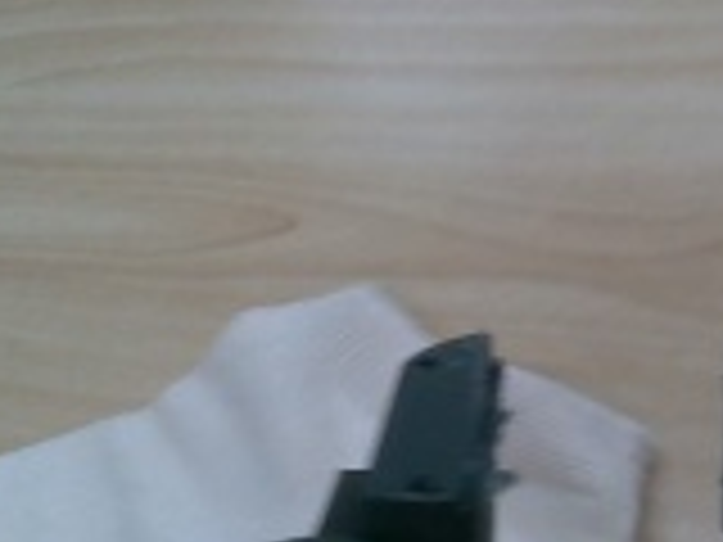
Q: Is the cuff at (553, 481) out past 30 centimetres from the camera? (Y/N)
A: N
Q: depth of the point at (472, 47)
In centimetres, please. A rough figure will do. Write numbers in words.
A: Twenty-three centimetres
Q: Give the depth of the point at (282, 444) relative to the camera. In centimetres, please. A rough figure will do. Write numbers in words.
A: Eighteen centimetres
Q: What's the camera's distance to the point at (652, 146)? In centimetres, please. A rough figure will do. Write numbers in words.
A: Nineteen centimetres
